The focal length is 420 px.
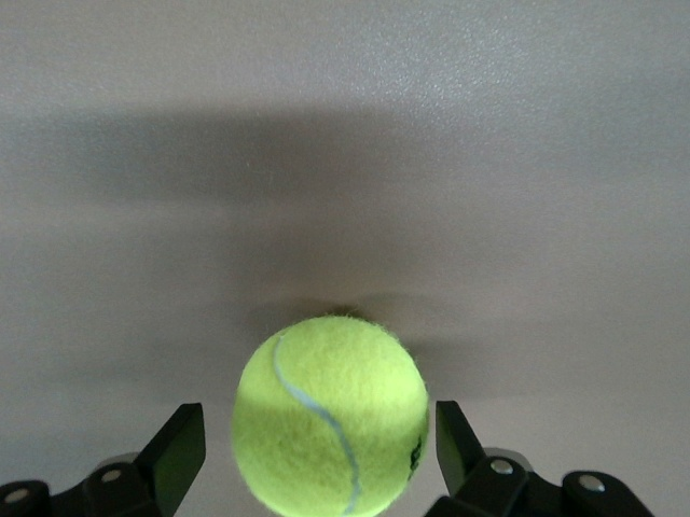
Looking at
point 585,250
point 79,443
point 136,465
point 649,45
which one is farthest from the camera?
point 79,443

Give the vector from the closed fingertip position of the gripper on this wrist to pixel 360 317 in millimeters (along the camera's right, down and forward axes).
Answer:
(16, -37, 2)

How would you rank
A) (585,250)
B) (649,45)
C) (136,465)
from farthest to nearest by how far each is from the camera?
(585,250) → (649,45) → (136,465)

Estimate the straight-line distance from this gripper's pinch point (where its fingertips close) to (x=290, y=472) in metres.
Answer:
0.044

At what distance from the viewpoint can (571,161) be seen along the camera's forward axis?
0.474 ft

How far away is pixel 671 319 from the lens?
6.47 inches

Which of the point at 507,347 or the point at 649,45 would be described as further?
the point at 507,347

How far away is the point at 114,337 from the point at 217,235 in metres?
0.064

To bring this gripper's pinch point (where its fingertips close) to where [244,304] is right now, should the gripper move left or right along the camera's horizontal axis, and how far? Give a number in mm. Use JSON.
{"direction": "left", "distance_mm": 30}

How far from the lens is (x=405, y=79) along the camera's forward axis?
136 millimetres

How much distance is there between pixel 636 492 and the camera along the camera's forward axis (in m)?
0.195

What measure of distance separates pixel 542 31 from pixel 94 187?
0.161 m

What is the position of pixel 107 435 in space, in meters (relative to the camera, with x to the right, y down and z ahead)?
(-0.108, 0.079, 0.185)

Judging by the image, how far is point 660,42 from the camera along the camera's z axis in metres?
0.132

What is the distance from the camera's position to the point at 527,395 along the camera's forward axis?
17.7 cm

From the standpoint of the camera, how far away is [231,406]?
0.180 m

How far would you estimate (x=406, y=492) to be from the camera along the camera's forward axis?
0.197 metres

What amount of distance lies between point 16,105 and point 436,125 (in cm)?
14.2

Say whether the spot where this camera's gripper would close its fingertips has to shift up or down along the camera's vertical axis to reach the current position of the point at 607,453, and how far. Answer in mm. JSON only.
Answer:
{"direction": "down", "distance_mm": 28}

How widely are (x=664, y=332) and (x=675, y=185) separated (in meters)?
0.060

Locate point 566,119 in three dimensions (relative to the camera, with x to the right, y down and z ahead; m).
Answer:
(0.074, -0.048, 0.140)

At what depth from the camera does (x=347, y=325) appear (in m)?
0.141

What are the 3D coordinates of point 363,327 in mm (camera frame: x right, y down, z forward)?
(6, 23, 142)

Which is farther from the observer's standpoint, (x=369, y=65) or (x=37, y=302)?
(x=37, y=302)

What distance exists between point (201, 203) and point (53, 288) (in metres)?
0.071

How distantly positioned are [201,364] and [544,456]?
0.519 ft

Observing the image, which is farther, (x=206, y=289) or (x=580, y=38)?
(x=206, y=289)
